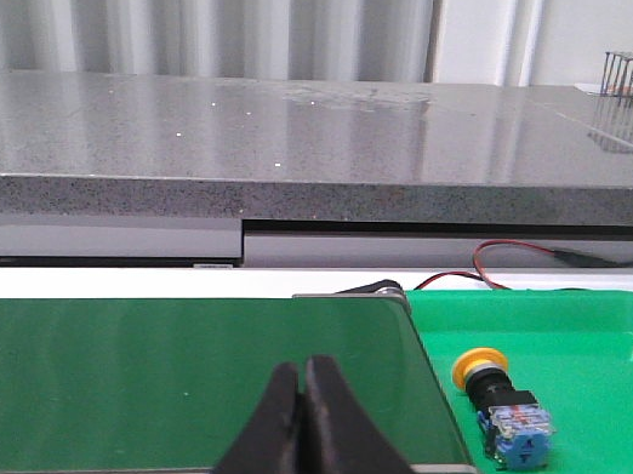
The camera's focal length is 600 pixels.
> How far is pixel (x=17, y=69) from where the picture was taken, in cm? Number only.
100.4
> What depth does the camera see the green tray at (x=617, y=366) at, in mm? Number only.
451
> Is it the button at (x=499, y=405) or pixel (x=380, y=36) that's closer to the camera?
button at (x=499, y=405)
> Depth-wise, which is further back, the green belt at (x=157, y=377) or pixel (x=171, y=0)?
pixel (x=171, y=0)
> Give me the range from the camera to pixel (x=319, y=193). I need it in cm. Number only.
54.8
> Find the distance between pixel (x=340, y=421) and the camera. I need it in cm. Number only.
8.7
